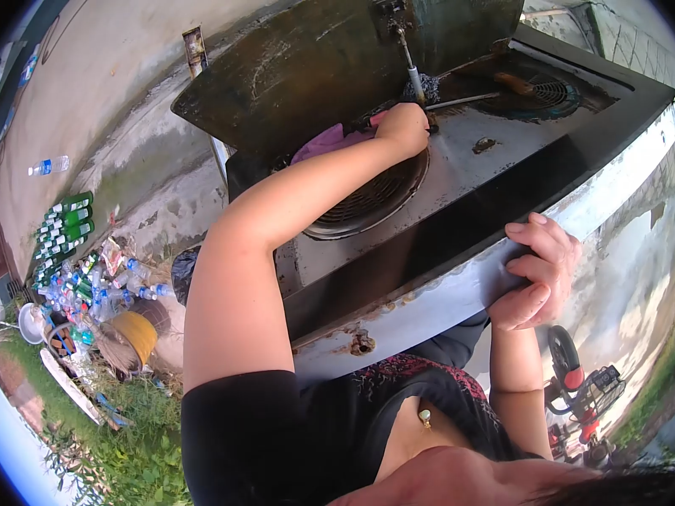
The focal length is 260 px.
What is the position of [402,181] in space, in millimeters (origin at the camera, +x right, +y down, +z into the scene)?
(89, -98, 339)

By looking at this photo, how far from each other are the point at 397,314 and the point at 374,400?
0.086 m

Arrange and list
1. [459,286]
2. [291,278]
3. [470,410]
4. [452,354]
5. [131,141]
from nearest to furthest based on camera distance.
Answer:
[459,286]
[470,410]
[291,278]
[452,354]
[131,141]

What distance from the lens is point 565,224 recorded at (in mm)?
151

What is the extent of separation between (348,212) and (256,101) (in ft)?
0.682

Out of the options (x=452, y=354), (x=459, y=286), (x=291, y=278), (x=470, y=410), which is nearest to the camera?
(x=459, y=286)

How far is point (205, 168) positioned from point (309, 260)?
82.2cm

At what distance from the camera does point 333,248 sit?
0.342 m

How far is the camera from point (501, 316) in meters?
0.166

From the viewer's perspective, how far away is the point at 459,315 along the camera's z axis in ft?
0.629

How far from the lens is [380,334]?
0.198m

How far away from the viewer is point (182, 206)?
980 mm

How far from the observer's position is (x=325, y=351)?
207mm

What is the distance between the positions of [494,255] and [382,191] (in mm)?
210

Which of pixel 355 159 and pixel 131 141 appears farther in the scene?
pixel 131 141

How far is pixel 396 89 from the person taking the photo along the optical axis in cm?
41.4

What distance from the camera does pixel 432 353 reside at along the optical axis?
0.459 metres

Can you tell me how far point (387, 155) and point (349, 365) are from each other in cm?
22.4

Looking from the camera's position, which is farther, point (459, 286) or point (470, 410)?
point (470, 410)

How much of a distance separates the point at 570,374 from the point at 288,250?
4.752ft

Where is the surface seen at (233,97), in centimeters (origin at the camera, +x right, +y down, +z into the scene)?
(-13.6, -20.4, 27.6)

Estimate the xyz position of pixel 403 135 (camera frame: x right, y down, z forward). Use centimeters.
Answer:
(7.9, -14.1, 28.2)
